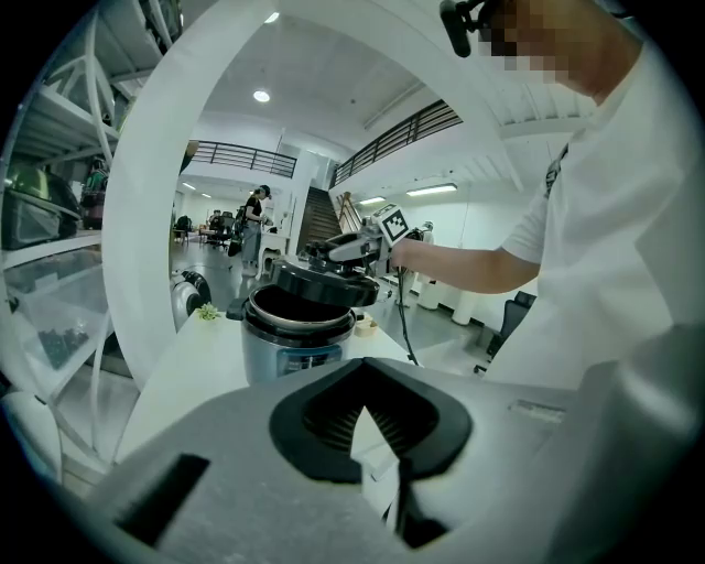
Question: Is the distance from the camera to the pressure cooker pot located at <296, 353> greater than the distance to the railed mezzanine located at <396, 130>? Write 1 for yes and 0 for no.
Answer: 0

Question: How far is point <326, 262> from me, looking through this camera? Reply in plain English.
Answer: From the viewpoint of this photo, point <326, 262> is 0.33 m away.

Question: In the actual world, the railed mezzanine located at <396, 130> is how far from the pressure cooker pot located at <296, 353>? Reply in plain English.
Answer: The vector from the railed mezzanine located at <396, 130> to the pressure cooker pot located at <296, 353> has a length of 4.56 m.

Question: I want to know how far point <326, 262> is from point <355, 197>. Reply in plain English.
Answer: The real-world distance between point <326, 262> and point <355, 197> is approximately 5.51 m.

